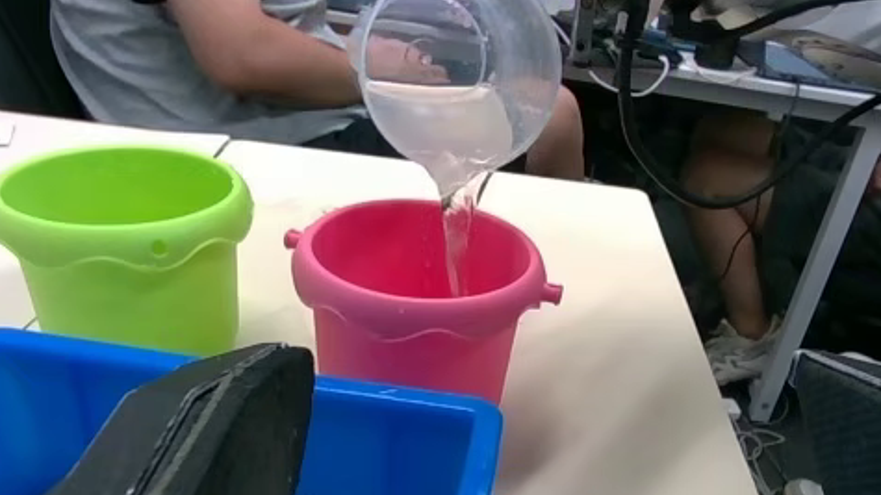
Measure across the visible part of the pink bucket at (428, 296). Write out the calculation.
Actual size ≈ 10.2 cm
Opposite edges: (293, 273), (523, 313)
Size in pixels = √((523 − 293)² + (313 − 273)²) = 233 px
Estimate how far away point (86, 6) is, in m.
0.87
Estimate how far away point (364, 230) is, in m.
0.37
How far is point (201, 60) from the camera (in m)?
0.86
